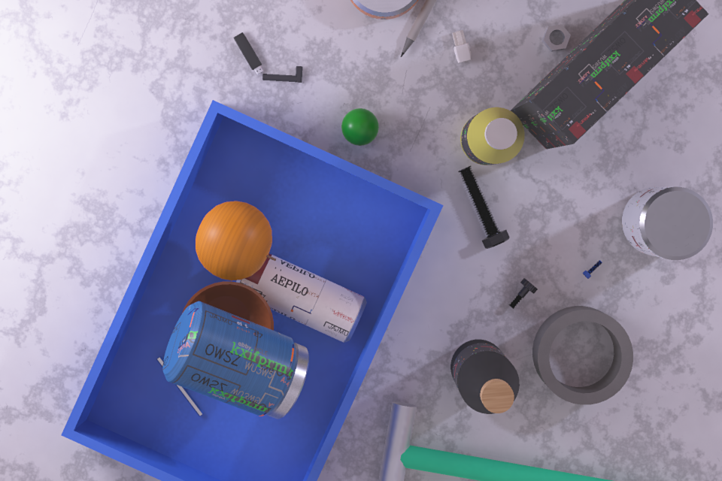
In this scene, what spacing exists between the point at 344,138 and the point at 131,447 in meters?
0.399

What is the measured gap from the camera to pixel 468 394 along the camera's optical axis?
57.09 inches

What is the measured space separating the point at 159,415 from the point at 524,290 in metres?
0.416

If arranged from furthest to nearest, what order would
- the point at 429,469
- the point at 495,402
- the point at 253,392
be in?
1. the point at 429,469
2. the point at 253,392
3. the point at 495,402

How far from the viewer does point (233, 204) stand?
1499 millimetres

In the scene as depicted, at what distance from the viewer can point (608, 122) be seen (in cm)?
159.6

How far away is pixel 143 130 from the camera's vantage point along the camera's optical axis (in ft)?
5.237

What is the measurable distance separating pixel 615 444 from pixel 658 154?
317mm

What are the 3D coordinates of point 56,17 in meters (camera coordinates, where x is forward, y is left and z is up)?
(1.592, 0.327, 0.239)

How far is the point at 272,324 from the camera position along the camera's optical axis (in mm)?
1544

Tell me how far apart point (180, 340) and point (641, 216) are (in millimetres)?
478

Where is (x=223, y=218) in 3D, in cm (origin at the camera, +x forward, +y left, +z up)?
(148.4, 13.7, 2.2)

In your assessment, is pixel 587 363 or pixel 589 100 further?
pixel 587 363

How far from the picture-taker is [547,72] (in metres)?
1.594

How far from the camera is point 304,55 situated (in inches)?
62.73

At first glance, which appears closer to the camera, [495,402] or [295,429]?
[495,402]

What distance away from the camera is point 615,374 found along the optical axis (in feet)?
5.133
